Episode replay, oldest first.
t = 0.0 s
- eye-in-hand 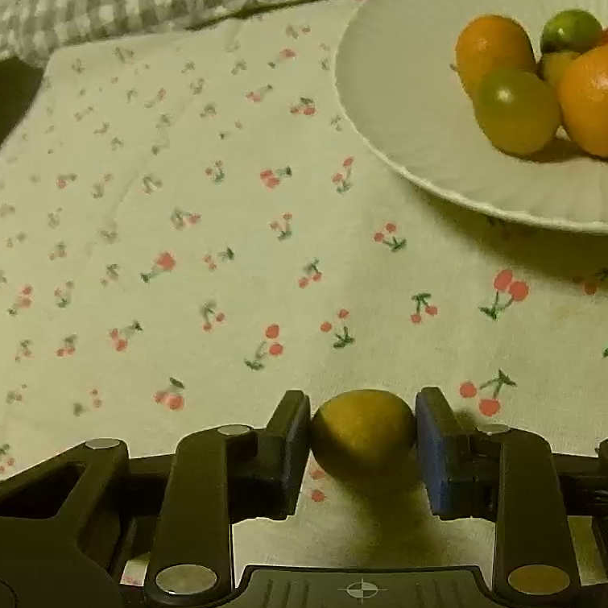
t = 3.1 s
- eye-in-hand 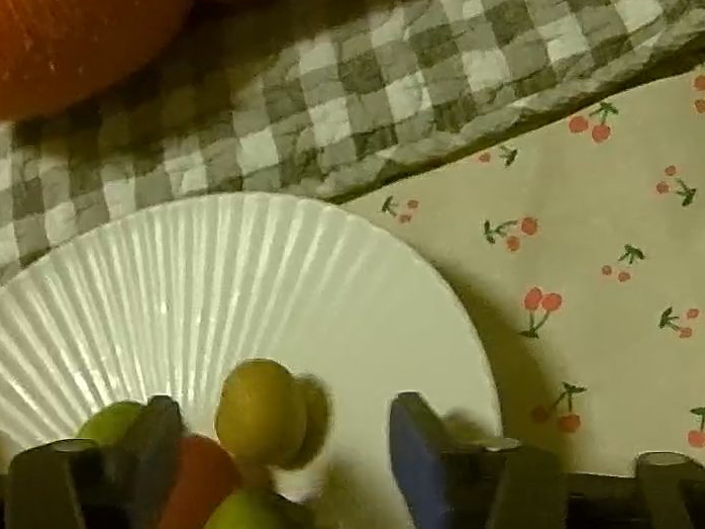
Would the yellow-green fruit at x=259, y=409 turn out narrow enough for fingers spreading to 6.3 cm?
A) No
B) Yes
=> B
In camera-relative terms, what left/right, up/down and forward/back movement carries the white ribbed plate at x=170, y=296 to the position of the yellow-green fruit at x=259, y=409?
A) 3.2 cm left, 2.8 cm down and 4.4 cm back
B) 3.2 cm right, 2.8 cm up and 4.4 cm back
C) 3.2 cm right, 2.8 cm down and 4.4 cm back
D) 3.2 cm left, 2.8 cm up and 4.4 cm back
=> C
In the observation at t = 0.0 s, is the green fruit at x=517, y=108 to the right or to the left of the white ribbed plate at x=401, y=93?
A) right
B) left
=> A
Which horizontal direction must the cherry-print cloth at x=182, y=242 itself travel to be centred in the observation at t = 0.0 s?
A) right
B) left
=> A
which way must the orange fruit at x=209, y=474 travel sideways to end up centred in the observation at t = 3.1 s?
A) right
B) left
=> A
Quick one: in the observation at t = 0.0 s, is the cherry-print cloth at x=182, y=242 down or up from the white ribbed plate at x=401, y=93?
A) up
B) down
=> B
